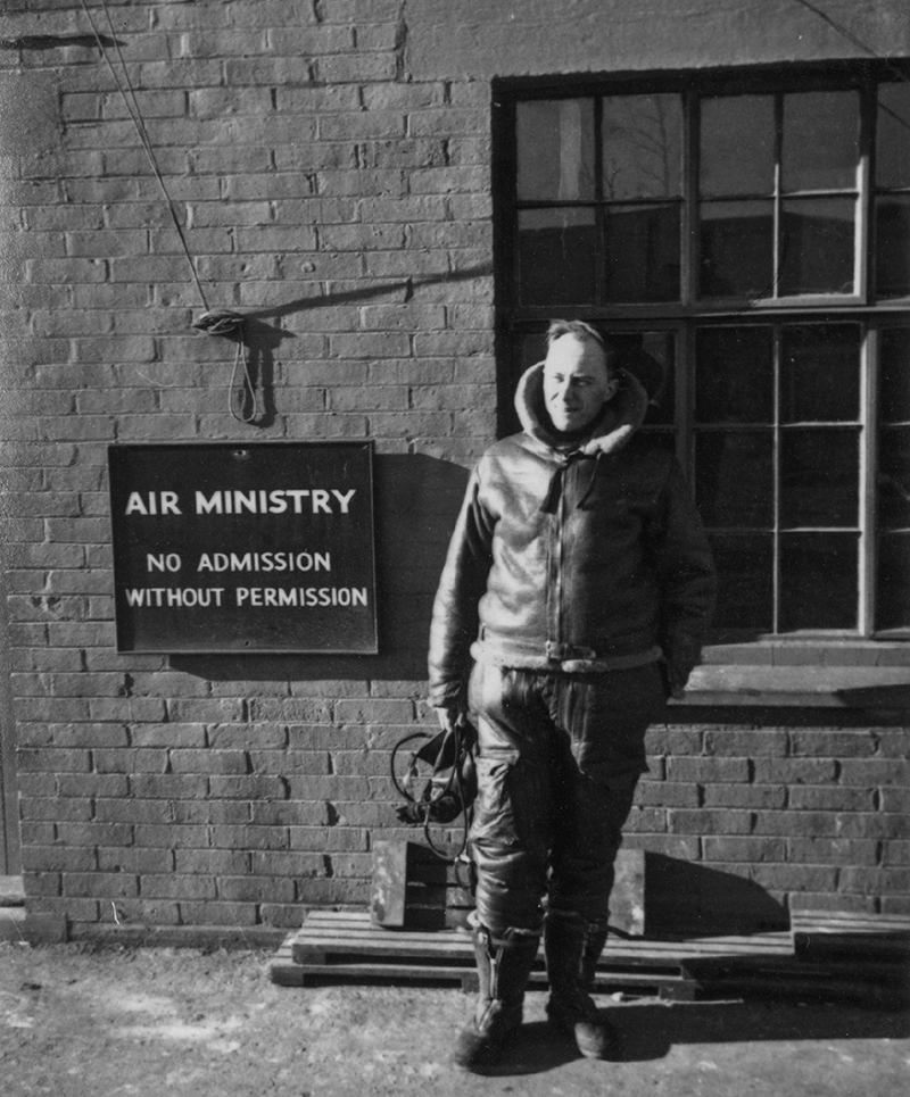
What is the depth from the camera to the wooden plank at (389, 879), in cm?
469.9
